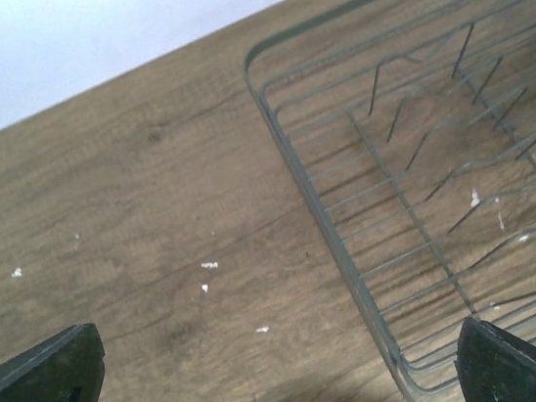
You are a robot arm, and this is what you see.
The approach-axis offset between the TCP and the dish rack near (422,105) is 29.3 centimetres.
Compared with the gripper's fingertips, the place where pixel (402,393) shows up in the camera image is lower.
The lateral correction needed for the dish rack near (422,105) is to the right.
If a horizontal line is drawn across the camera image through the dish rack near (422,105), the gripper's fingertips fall below it.
